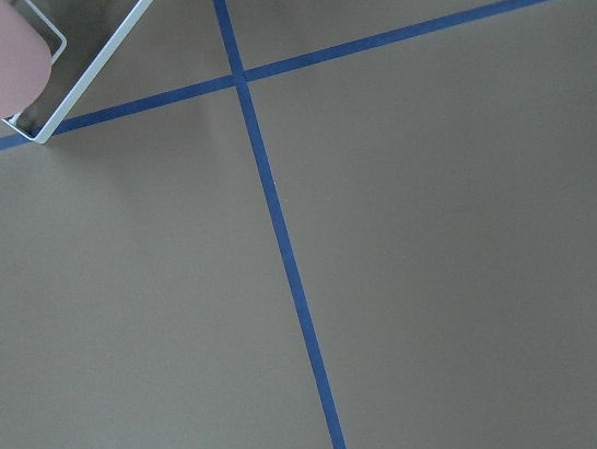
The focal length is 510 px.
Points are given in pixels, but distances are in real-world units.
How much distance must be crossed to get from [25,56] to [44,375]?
24.7 centimetres

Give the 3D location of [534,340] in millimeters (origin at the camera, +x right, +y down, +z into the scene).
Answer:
(193, 94, 410)

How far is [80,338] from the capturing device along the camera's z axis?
16.38 inches

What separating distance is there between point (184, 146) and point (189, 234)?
0.07 m

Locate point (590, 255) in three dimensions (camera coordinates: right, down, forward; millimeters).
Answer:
(240, 26, 412)

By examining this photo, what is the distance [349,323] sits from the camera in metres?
0.41

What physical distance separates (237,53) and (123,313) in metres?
0.23

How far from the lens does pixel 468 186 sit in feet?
1.37

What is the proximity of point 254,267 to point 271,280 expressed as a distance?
0.059ft

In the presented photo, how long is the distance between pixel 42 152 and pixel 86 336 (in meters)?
0.15

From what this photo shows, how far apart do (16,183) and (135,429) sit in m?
0.22

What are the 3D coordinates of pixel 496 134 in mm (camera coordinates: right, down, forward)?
(163, -74, 418)

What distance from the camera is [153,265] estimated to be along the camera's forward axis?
1.370 ft

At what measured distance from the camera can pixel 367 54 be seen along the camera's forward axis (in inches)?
16.64

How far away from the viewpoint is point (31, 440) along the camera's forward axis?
41.3 centimetres

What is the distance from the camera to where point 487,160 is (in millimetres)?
417

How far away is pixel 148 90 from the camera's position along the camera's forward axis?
424 mm

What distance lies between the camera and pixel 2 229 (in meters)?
0.42
